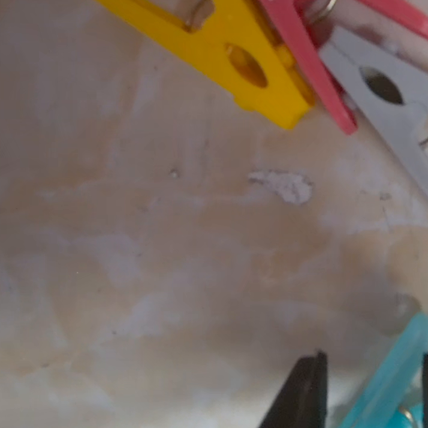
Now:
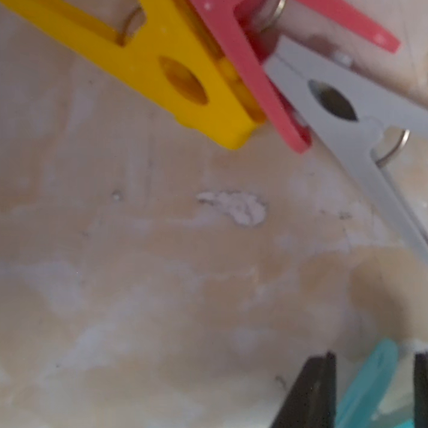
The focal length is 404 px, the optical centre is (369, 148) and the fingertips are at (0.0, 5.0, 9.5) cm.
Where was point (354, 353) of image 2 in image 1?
[389, 328]
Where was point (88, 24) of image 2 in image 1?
[158, 12]
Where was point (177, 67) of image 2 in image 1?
[238, 53]
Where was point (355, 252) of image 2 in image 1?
[393, 231]
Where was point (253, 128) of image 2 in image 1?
[307, 110]
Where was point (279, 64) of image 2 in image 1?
[333, 51]
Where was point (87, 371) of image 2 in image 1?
[140, 338]
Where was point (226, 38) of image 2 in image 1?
[285, 26]
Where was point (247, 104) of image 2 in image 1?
[302, 88]
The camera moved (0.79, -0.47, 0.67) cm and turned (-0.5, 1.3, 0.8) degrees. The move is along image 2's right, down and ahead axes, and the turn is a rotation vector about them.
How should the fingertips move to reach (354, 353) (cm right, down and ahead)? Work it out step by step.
Match in image 1: (389, 328)
Lens distortion: small
Corrected for the turn = (389, 328) rotated by (0.5, -1.3, -0.8) degrees = (382, 323)
Disparity in y = 323 - 353 = -30 px
Pixels from centre = 323 - 148 = 175 px
Depth = (focal length · move down - pixels from centre · move ahead) / disparity = (404 · (-0.47) - 175 · 0.67) / (-30) = (-189.88 - 117.25) / (-30) = -307.13 / (-30) = 10.2 cm
Right of the camera ≈ -0.4 cm
Down from the camera ≈ 4.8 cm
Offset = (right, down, depth) - fingertips = (-0.4, 4.8, 10.2) - (0.0, 5.0, 9.5) = (-0.4, -0.2, 0.7) cm
If I closed now, would that point be between the fingertips? maybe
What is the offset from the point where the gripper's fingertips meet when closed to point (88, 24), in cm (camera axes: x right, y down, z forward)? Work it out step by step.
Match in image 1: (158, 12)
Lens distortion: small
Corrected for the turn = (158, 12) rotated by (0.5, -1.3, -0.8) degrees = (144, 9)
Disparity in x = 144 - 88 = 56 px
Pixels from centre = 144 - 369 = -225 px
Depth = (focal length · move right - pixels from centre · move ahead) / disparity = (404 · 0.79 - (-225) · 0.67) / 56 = (319.16 - (-150.75)) / 56 = 469.91 / 56 = 8.4 cm
Right of the camera ≈ -5.9 cm
Down from the camera ≈ -2.4 cm
Offset = (right, down, depth) - fingertips = (-5.9, -2.4, 8.4) - (0.0, 5.0, 9.5) = (-5.9, -7.4, -1.1) cm
If I closed now, would that point be between the fingertips? no
